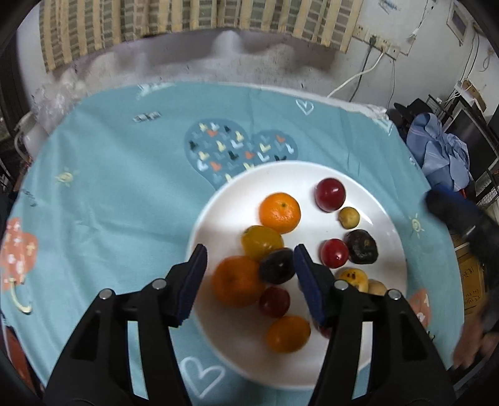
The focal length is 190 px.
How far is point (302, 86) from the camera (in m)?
0.833
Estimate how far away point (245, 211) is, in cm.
21.0
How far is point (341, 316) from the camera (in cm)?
5.4
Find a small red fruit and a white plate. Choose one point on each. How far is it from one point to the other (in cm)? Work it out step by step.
Small red fruit: pixel (330, 193), depth ≈ 21.0 cm
White plate: pixel (234, 333), depth ≈ 14.1 cm
Gap in the image plane ≈ 16.6 cm
Depth gap = 21.0 - 14.1 = 6.9 cm
Distance = √(gap in the image plane² + depth gap²) = √(16.6² + 6.9²) = 18.0 cm
